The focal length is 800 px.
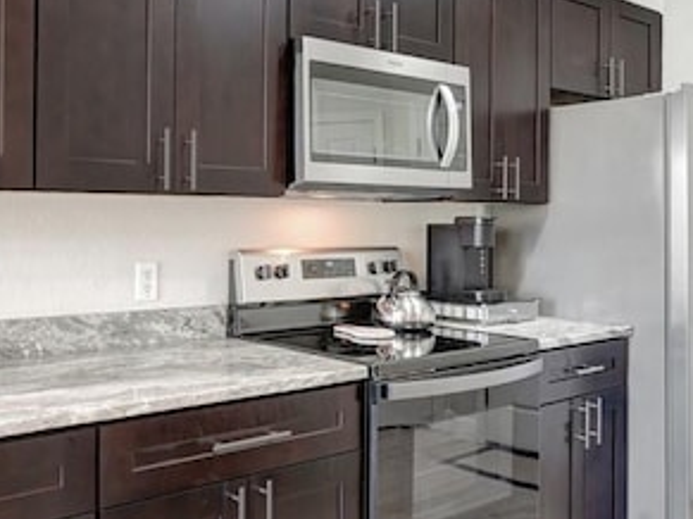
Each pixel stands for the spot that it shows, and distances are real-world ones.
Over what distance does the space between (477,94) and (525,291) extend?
2.94 ft

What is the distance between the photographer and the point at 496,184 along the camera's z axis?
315 cm

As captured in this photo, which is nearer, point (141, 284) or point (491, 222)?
point (141, 284)

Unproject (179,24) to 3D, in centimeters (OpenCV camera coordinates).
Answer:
(-45, -63, 211)

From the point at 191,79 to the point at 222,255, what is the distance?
70 cm

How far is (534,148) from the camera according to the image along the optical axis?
3304 millimetres

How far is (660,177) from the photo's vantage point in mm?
3068

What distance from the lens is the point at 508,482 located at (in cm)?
261

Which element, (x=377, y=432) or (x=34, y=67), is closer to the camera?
(x=34, y=67)

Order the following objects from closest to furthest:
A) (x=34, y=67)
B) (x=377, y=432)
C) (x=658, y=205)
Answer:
(x=34, y=67) → (x=377, y=432) → (x=658, y=205)

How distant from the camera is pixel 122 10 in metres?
1.98

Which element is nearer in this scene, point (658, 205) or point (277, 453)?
point (277, 453)

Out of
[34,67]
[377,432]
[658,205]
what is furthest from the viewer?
[658,205]

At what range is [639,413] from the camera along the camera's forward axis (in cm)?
316

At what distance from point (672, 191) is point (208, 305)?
5.67 ft

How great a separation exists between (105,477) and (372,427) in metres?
0.78

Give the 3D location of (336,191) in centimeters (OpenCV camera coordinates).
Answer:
(-4, -21, 253)

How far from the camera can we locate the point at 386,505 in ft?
7.19

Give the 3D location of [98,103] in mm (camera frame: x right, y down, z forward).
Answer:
(-625, -394, 1944)

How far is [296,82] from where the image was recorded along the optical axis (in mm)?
2369

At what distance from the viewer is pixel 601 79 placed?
143 inches

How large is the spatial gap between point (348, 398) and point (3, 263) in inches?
40.2

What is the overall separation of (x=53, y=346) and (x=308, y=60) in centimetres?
112
